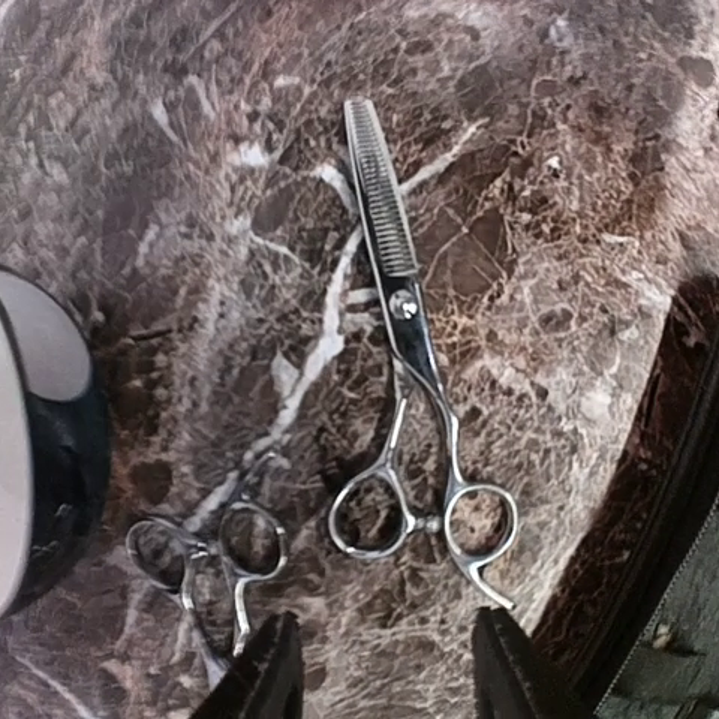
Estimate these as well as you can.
Q1. My fingers vs the thinning scissors at [417, 352]: how far apart, left to right? Report lengths in mm.
A1. right: 9

Q2. How far forward, along the gripper's axis, is the thinning scissors at [417, 352] from the tips of the jaws? Report lengths in mm.
A2. 78

Q3. Up or down, and how much, to bring the fingers in line with the thinning scissors at [417, 352] in the wrist camera picture? Report lengths in mm.
A3. up: 27

